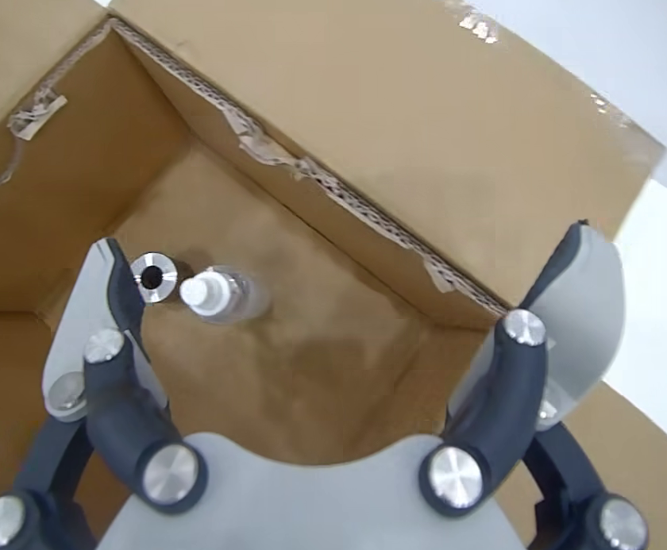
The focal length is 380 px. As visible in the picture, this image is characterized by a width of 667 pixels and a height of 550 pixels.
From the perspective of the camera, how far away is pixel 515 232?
18.2cm

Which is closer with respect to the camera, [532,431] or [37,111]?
[532,431]

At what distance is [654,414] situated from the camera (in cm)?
33.3

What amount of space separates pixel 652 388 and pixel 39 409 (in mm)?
481

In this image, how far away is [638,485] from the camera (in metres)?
0.181

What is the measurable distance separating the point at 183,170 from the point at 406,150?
9.59 inches

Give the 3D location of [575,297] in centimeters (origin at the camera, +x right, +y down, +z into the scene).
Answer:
(5.5, 0.5, 8.6)

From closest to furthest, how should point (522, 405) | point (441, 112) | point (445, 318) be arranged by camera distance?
point (522, 405)
point (441, 112)
point (445, 318)

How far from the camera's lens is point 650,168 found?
18.0 centimetres

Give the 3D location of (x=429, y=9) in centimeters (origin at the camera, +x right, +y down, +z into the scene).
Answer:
(5.2, -14.6, 18.6)

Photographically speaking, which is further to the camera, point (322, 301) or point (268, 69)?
point (322, 301)

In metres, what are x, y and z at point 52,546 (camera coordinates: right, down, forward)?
(-0.049, 0.047, 0.068)

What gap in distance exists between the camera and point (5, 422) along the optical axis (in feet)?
0.736

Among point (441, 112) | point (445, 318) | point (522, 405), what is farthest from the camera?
point (445, 318)

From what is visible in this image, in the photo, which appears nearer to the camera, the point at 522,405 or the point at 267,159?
the point at 522,405

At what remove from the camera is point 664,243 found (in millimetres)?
349

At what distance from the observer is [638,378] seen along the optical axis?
0.336 meters

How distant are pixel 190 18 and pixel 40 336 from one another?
0.938ft

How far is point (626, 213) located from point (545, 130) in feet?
0.188

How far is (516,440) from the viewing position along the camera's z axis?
0.243 feet

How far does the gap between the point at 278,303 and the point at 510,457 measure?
0.906 feet

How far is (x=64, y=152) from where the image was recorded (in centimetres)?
24.1

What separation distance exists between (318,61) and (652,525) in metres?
0.283
